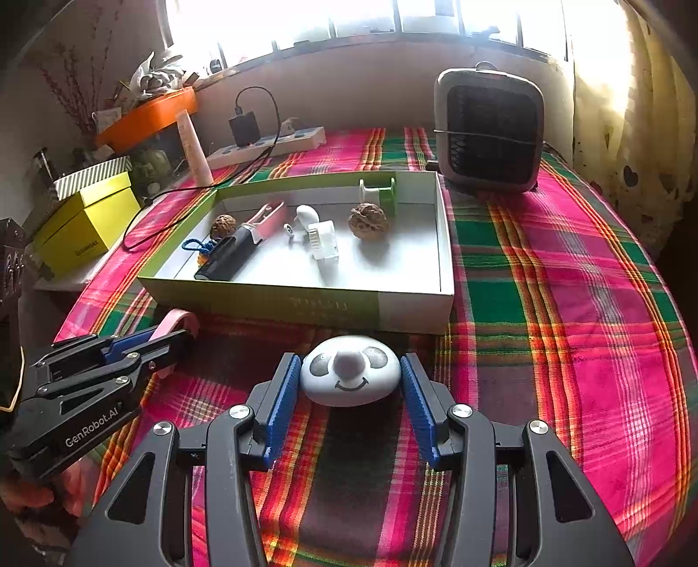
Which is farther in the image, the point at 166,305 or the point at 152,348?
the point at 166,305

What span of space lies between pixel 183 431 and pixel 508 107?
12.58 inches

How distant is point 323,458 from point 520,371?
114 millimetres

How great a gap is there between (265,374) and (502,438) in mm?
127

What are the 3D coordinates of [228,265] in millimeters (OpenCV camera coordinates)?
(-94, -22, 199)

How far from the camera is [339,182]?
0.240 m

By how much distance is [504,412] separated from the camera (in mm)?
110

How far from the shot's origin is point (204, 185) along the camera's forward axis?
38.6cm

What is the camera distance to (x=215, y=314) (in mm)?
184

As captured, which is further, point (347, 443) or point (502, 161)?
point (502, 161)

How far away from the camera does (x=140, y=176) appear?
1.498 ft

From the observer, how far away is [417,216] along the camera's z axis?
22.5 cm

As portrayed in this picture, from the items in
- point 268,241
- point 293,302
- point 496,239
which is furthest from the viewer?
point 268,241

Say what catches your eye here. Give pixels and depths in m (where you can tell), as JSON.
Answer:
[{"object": "plaid cloth", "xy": [567, 305], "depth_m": 0.141}, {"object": "grey heater", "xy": [490, 130], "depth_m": 0.197}, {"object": "yellow box", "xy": [87, 222]}]

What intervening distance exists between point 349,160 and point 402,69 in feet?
0.962

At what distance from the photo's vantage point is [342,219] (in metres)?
0.237

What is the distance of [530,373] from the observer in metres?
0.120

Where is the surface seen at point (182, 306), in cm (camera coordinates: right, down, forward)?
(-13.5, 1.1, 19.0)
